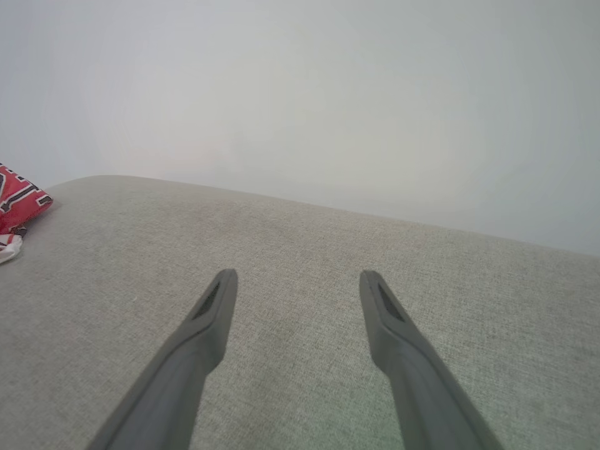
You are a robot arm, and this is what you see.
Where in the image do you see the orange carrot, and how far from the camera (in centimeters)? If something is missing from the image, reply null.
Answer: null
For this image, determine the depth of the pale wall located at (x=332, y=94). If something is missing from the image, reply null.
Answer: ~40.3 cm.
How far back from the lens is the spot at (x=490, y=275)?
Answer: ~20.8 cm.
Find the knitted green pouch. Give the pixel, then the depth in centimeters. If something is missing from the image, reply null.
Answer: null
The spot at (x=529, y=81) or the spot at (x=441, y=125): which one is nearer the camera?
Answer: The spot at (x=529, y=81).
